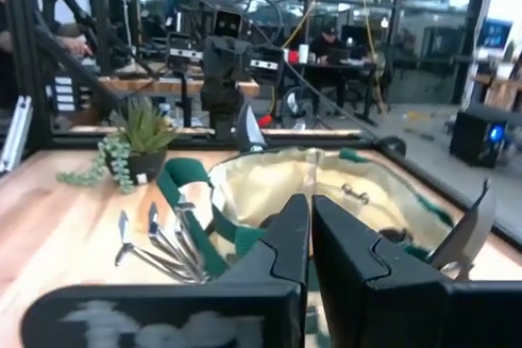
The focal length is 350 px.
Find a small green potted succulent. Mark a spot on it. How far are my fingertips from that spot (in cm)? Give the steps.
Where the fingertips would meet: pixel (316, 213), depth ≈ 10.9 cm
Small green potted succulent: pixel (132, 149), depth ≈ 53.4 cm
Forward = object depth - fingertip depth = 53.4 - 10.9 = 42.5 cm
Right of the fingertips ≈ -24.3 cm
Down from the fingertips ≈ -2.6 cm
Straight-line distance = √(forward² + right² + down²) = √(42.5² + (-24.3)² + (-2.6)²) = 49.0 cm
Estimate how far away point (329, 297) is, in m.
0.09
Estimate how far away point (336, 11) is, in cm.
453.9
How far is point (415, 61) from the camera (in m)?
4.87
